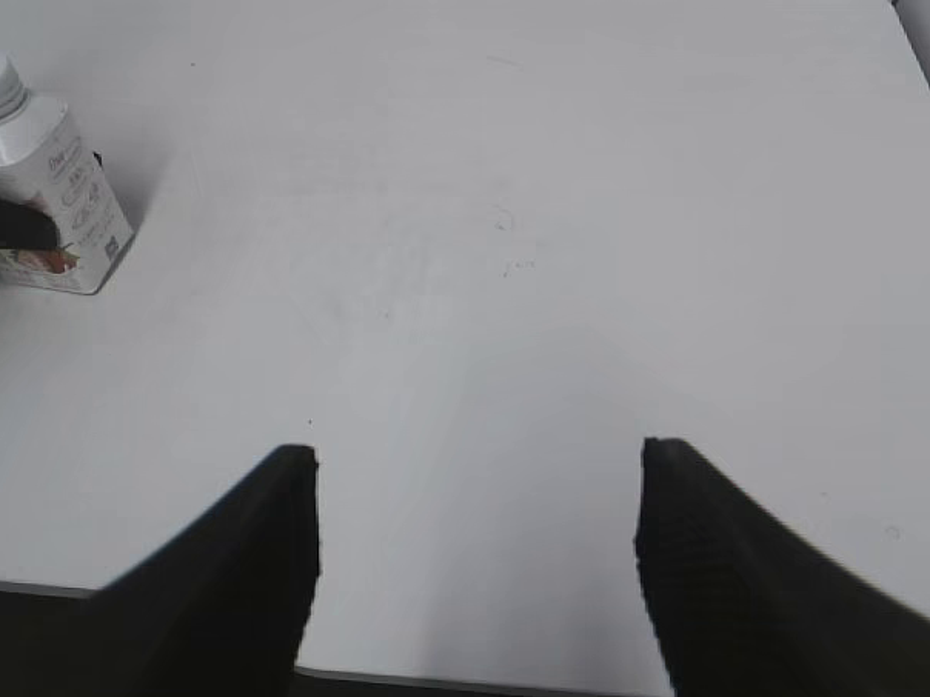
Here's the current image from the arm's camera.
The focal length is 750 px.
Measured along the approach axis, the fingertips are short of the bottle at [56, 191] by 27.7 centimeters.
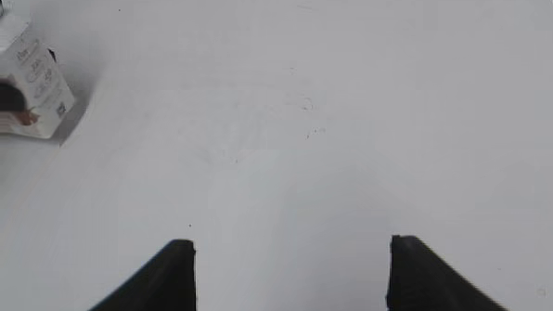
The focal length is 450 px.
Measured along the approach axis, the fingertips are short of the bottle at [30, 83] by 28.0 centimeters.
